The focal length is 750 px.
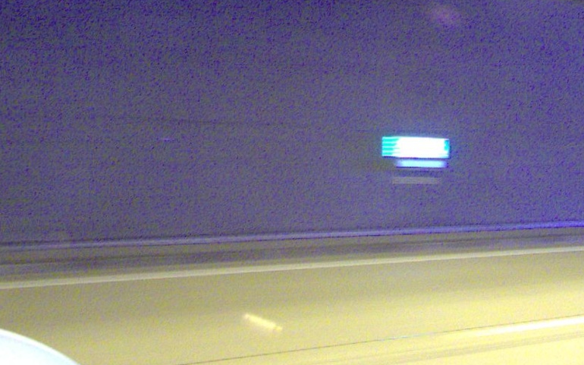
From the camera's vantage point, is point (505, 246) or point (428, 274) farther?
point (505, 246)

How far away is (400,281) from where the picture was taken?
807 cm

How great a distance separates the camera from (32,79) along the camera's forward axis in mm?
9738

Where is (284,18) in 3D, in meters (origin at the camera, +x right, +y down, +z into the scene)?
(-0.10, -2.34, 11.07)

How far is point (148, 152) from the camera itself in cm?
1033

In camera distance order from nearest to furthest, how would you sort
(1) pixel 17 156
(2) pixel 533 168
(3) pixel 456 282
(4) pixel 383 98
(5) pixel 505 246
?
(3) pixel 456 282 → (1) pixel 17 156 → (5) pixel 505 246 → (4) pixel 383 98 → (2) pixel 533 168

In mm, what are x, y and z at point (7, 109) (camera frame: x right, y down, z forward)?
(-3461, -869, 9614)

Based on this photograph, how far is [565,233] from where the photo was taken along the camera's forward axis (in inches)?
473

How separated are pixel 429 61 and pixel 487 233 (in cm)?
288

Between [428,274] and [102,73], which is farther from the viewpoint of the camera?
[102,73]

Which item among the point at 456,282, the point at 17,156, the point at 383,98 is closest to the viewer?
the point at 456,282

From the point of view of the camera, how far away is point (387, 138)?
11863 millimetres

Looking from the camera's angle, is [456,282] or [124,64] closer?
[456,282]

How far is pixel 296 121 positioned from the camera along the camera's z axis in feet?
36.7

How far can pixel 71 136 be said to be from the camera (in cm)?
990

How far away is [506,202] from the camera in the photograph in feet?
42.2

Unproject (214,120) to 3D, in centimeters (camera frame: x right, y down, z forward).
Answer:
(-107, -85, 1071)

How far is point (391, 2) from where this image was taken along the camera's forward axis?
11766 millimetres

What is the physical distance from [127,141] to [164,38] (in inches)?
56.9

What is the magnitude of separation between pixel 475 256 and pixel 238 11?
15.5ft

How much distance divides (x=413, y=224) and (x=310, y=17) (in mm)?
3571

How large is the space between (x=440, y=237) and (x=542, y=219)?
3.21 metres

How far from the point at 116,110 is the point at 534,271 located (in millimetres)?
5716
